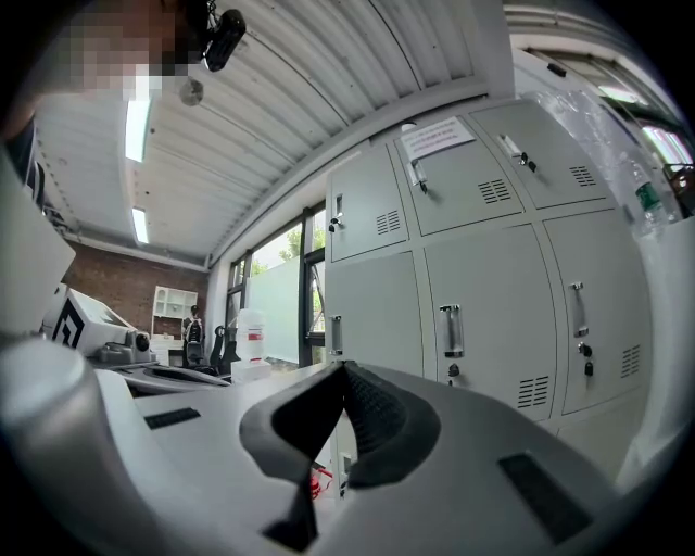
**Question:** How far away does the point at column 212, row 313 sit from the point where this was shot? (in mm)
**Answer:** 2863 mm.

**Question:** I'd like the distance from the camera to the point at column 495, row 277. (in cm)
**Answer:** 26.8 cm.

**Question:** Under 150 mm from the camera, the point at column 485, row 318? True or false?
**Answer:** False.

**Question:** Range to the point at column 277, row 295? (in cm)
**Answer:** 201.3 cm.

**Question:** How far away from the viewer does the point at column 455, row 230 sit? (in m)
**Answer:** 0.333 m.

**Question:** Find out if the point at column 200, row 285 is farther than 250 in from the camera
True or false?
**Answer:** False.

